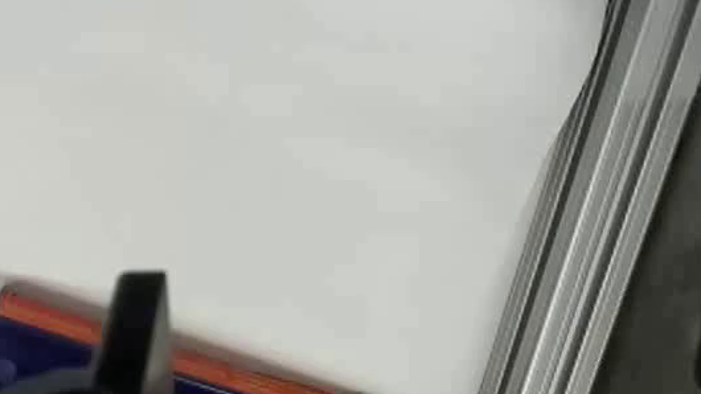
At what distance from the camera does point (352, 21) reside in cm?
41.4

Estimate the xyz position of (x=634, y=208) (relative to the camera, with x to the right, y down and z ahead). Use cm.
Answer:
(12.6, 0.6, 44.1)

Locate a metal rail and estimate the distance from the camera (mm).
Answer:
(623, 155), 440 mm

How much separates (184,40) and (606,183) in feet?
0.637

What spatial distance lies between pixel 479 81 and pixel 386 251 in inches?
3.36

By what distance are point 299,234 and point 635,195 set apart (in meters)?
0.150

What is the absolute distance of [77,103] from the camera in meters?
0.399

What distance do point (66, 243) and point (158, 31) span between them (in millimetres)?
99

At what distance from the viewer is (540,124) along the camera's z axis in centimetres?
44.3

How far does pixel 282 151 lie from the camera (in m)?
0.423

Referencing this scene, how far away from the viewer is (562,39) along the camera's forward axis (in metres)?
0.435

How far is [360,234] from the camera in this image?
439mm

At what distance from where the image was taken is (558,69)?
43.8 centimetres

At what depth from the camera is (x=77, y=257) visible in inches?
16.34

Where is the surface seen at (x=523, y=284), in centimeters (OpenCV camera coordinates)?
(8.0, 4.1, 45.4)
